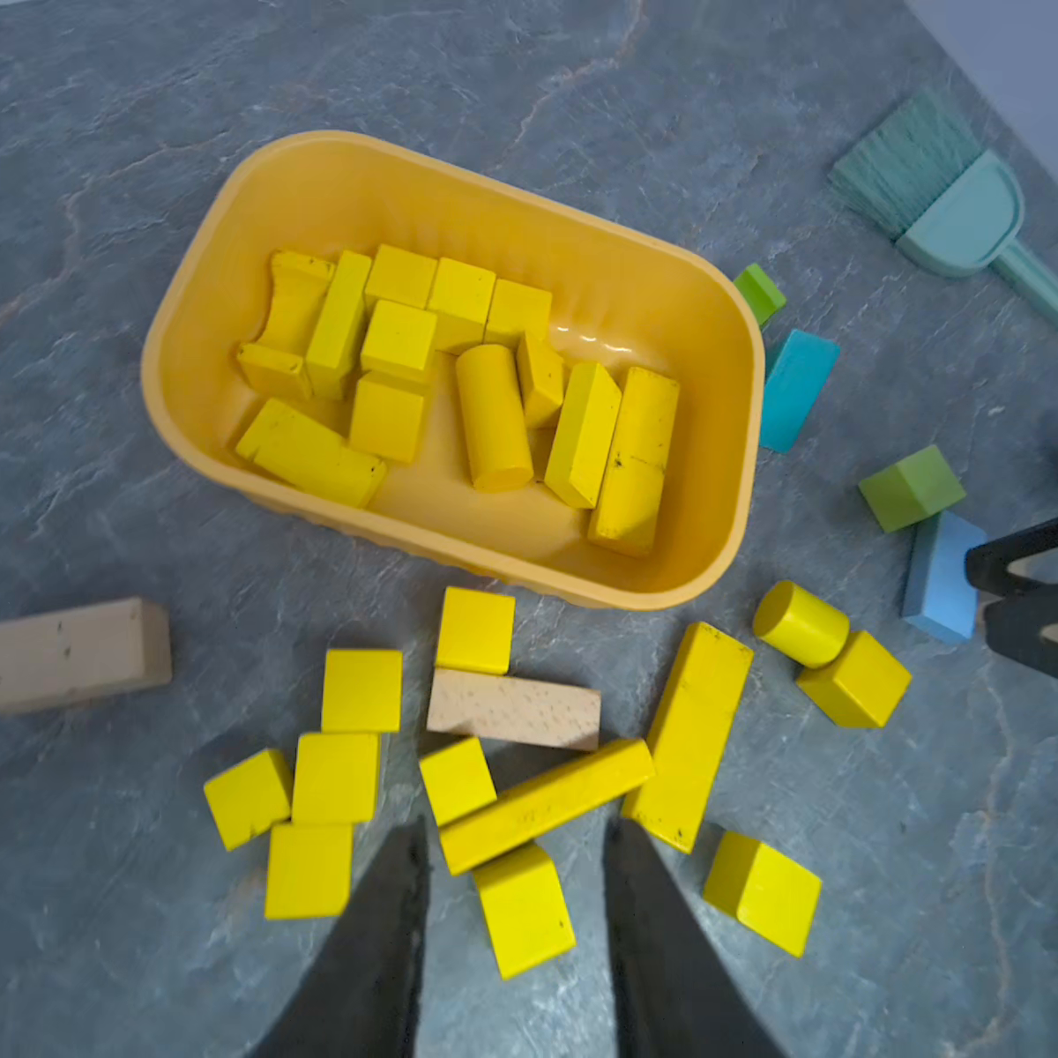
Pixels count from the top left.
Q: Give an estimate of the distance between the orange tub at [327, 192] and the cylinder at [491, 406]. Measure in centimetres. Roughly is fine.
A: Close to 12 cm.
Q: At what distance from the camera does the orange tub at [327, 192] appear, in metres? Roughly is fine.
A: 0.28 m.
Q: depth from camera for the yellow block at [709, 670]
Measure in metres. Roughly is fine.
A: Depth: 0.27 m.
